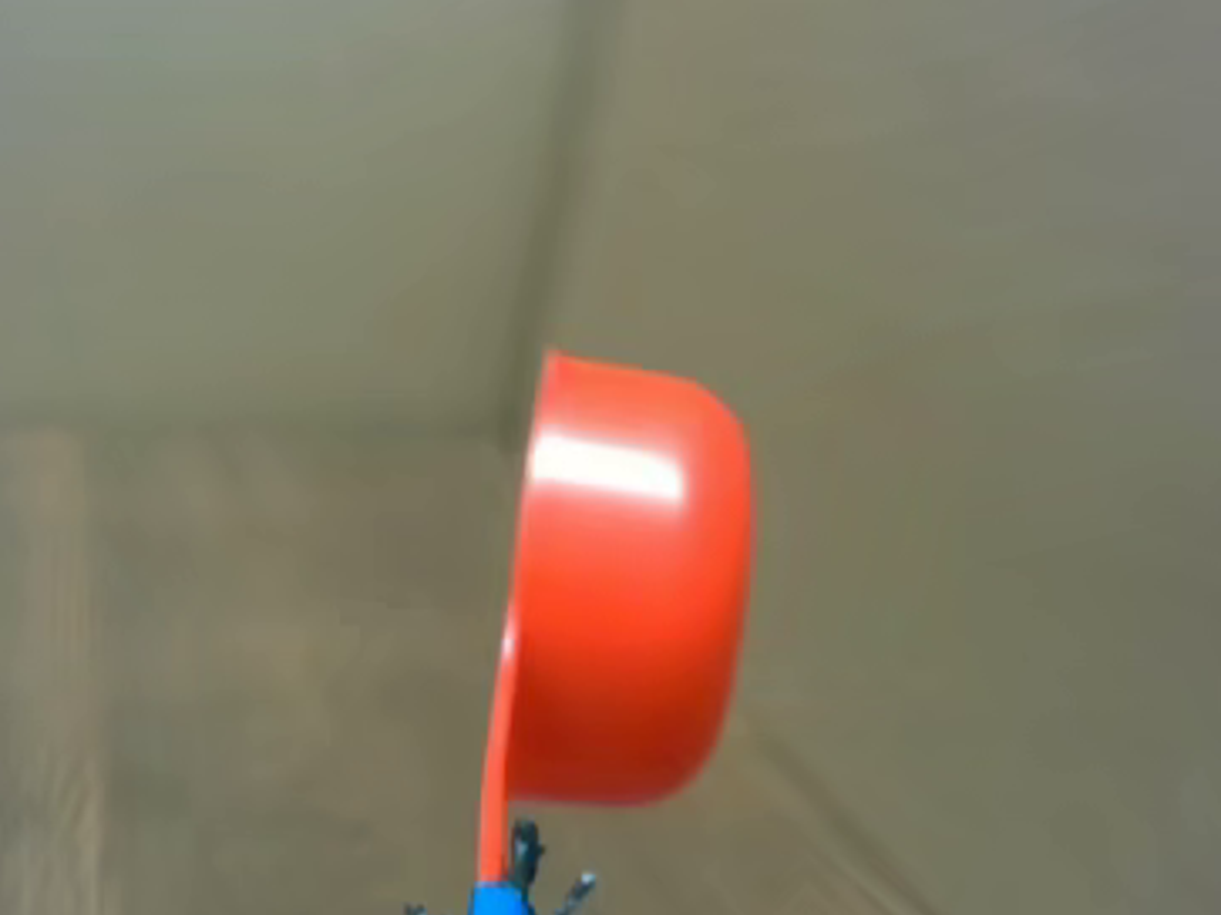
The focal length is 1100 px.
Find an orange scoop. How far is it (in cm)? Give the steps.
Location: (637, 492)
Edges: (508, 615), (735, 646)
Size in pixels = sqrt((735 - 508)^2 + (646 - 615)^2) = 229 px
Physical size ≈ 2.8 cm
Depth = focal length * physical size / size in pixels = 1100 * 2.8 / 229 = 13.4 cm
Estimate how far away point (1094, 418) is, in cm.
44.3
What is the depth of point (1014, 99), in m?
0.47
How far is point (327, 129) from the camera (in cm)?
89.0
